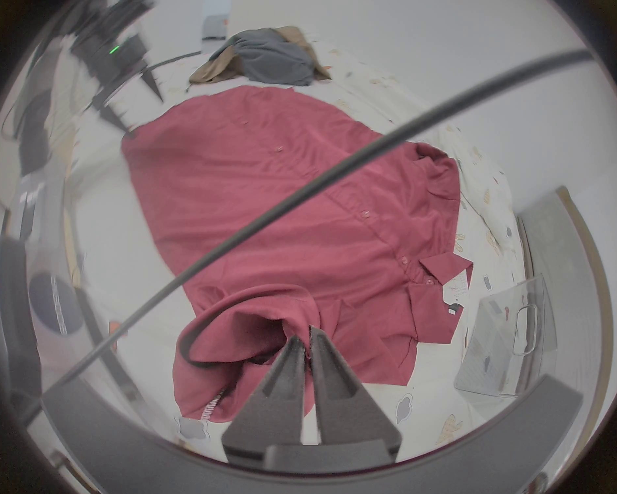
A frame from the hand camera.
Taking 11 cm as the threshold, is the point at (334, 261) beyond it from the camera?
Yes
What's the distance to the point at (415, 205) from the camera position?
Its depth is about 29 cm.
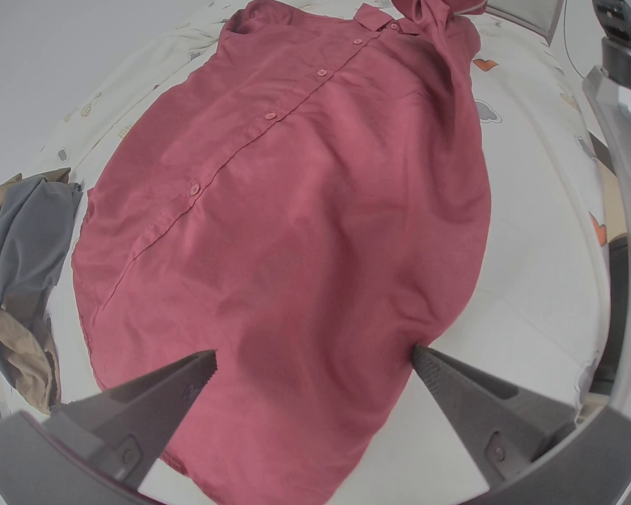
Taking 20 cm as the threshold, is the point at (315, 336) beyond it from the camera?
No
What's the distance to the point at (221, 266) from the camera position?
Its depth is about 14 cm.
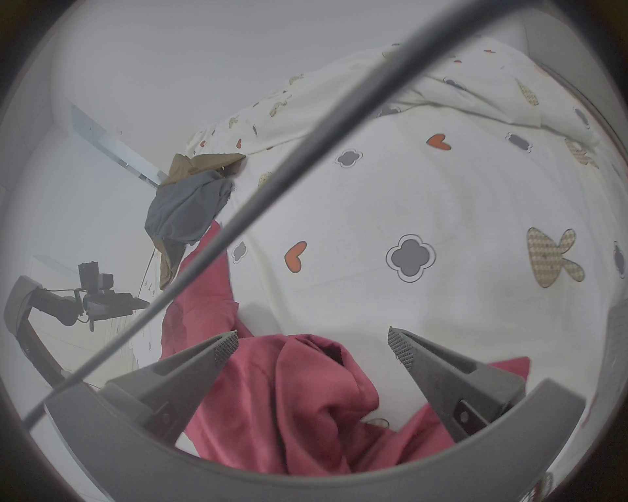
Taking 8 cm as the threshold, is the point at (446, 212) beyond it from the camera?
Yes
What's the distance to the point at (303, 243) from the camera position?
Its depth is about 23 cm.
